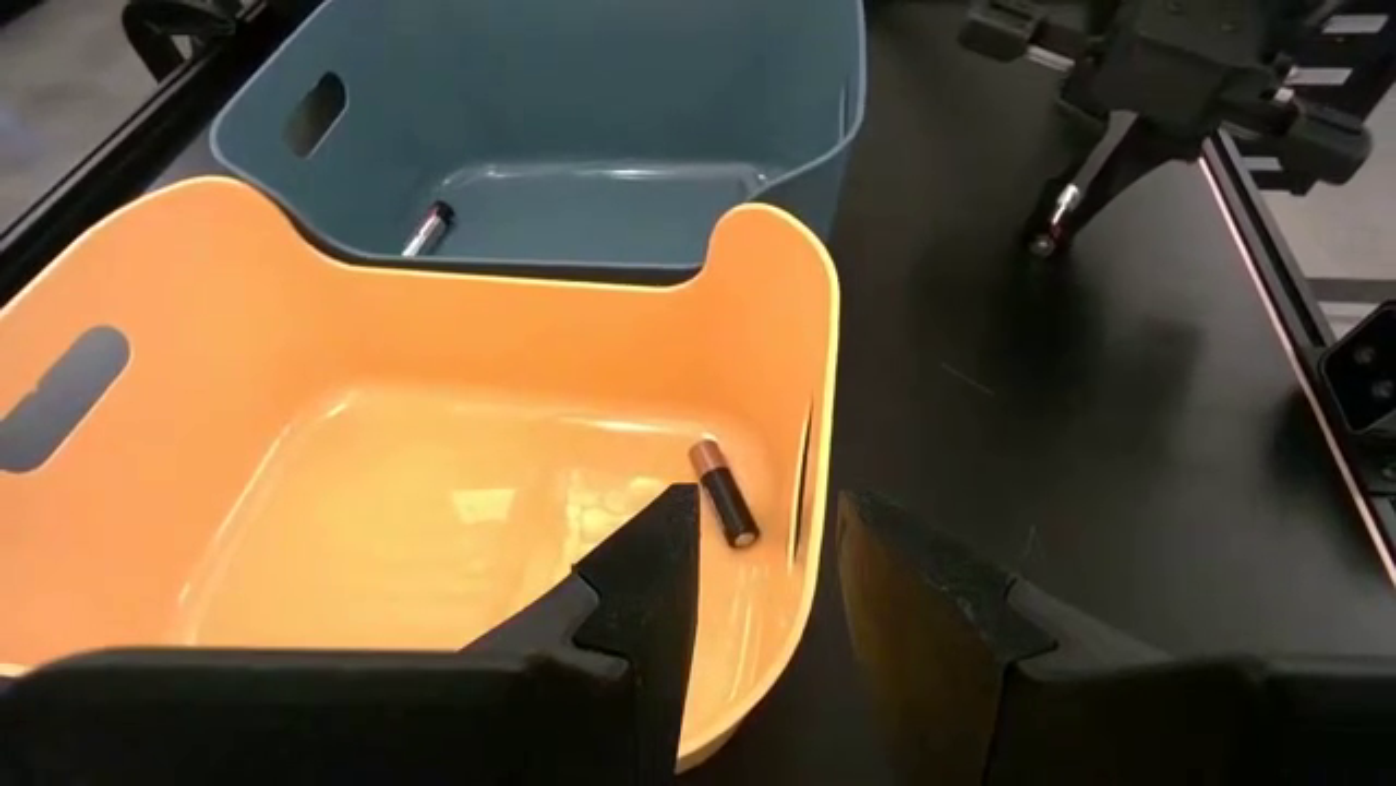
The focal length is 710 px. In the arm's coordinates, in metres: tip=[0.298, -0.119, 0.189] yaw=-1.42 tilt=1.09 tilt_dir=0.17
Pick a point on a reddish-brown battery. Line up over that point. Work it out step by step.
Reddish-brown battery: pixel (720, 492)
Spot straight below the gripper: below the image
Offset right in the image ≈ -0.008 m
Offset up in the image ≈ 0.113 m
Image right, in the arm's axes = (cos(yaw), sin(yaw)) = (cos(-1.42), sin(-1.42)) = (0.150, -0.989)
Image up, in the arm's axes = (-sin(yaw), cos(yaw)) = (0.989, 0.150)
Move = offset right × image right + offset up × image up = -0.008 × (0.150, -0.989) + 0.113 × (0.989, 0.150) = (0.111, 0.025) m
Goal = tip + move = (0.298, -0.119) + (0.111, 0.025) = (0.409, -0.094) m
Distance to move = √(0.111² + 0.025²) = 0.114 m
Lined up already (within 0.02 m)? 0.114 ≥ 0.02, so no
